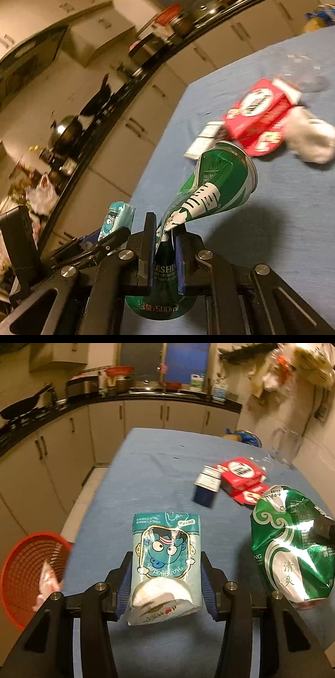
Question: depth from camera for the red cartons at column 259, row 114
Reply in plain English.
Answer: It's about 22.7 centimeters away.

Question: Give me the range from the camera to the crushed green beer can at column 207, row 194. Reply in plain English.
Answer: The camera is 10.9 centimeters from the crushed green beer can at column 207, row 194.

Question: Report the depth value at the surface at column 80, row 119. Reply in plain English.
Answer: 131.6 centimeters.

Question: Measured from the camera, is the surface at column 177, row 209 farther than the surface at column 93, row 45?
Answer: No.

